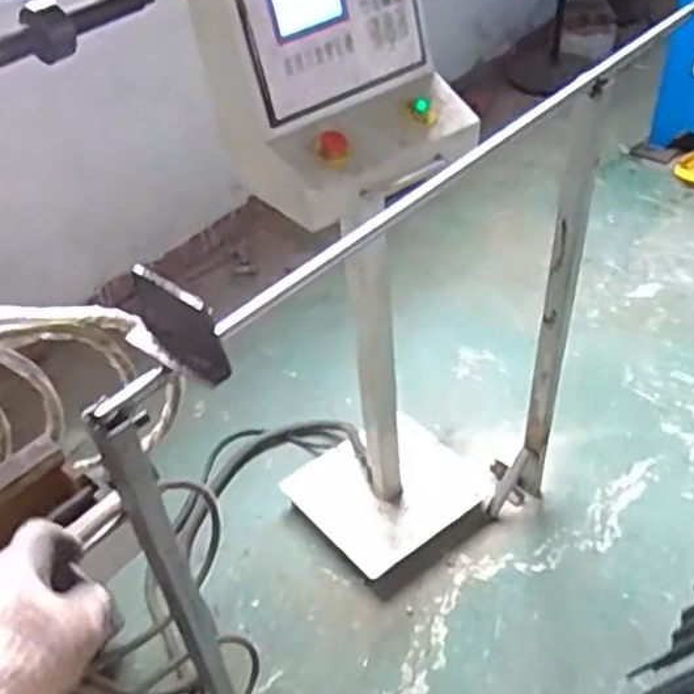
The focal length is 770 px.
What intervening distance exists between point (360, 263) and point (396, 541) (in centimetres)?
67.7

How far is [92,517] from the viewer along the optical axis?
117.8 centimetres

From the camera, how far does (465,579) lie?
1723mm

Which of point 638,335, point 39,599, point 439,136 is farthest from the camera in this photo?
point 638,335

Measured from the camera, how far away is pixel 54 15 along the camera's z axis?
963 mm

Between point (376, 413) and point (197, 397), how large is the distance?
0.68 m

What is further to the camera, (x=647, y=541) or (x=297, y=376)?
(x=297, y=376)

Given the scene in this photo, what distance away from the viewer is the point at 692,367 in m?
2.22

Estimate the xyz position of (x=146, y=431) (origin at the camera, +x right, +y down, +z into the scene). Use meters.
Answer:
(-0.425, 0.183, 1.606)

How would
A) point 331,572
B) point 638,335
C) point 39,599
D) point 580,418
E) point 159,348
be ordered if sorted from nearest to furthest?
point 39,599
point 159,348
point 331,572
point 580,418
point 638,335

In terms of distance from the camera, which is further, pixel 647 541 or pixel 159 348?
pixel 647 541

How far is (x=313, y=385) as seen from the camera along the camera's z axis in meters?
2.30

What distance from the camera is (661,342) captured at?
231.9cm

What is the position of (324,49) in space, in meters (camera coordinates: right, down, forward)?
(-0.036, -0.447, 1.241)

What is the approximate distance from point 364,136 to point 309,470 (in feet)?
3.14

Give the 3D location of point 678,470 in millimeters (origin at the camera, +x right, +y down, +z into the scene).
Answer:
(840, 319, 1933)

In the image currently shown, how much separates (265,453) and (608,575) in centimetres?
93.2

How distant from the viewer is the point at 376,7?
128.1 centimetres

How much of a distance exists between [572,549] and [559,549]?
30mm

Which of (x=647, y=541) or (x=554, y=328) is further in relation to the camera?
(x=647, y=541)

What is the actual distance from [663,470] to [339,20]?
1.34 meters

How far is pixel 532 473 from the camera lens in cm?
181.2

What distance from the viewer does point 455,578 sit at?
1729mm
